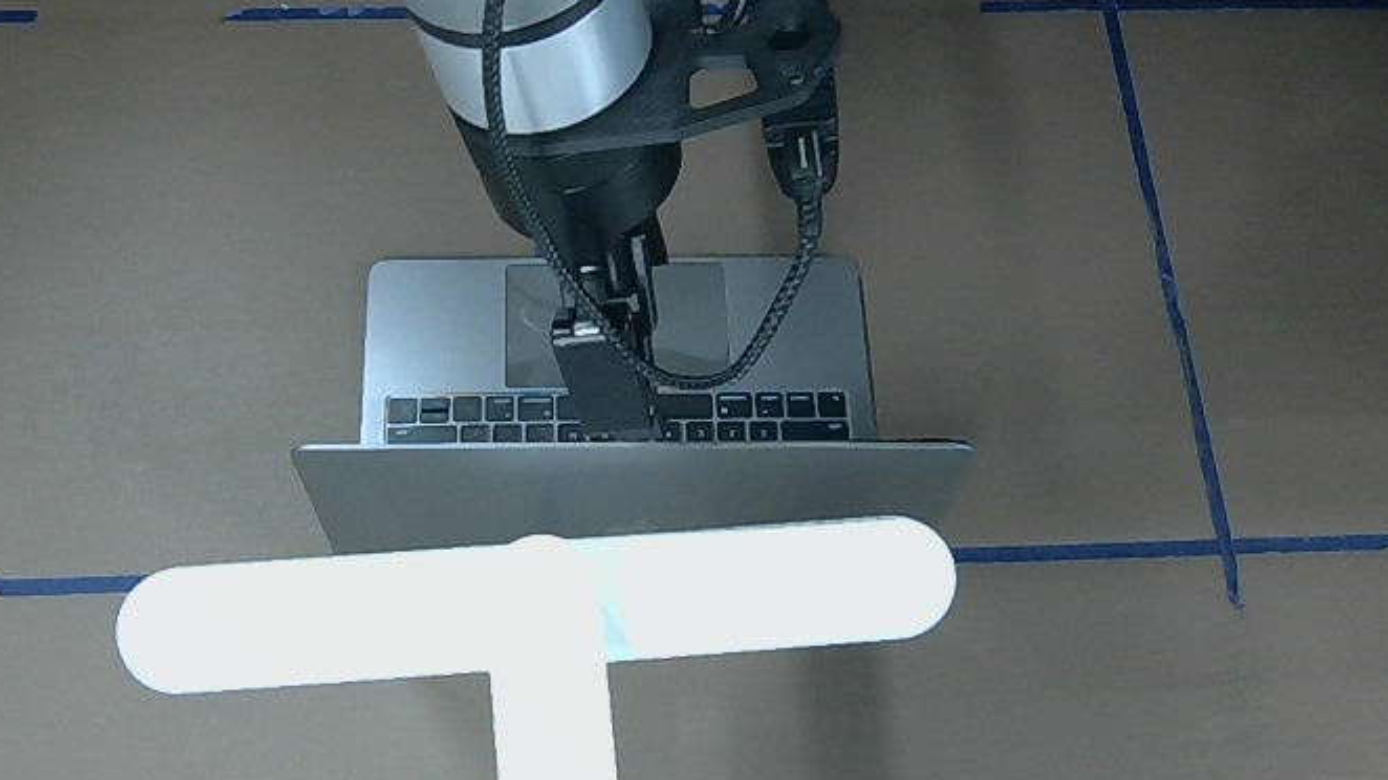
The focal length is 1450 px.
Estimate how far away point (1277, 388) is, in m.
0.91
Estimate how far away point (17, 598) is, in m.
0.82
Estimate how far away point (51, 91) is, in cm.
95.6
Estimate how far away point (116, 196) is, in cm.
92.2
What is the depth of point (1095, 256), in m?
0.94
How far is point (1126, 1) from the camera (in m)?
1.02
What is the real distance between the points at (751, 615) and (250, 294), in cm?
52.3
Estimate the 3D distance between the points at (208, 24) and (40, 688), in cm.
45.3
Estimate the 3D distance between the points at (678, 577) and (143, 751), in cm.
43.7
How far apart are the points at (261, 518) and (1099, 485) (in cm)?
50.0
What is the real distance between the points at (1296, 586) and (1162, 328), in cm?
17.8
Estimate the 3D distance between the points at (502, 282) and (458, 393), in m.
0.08
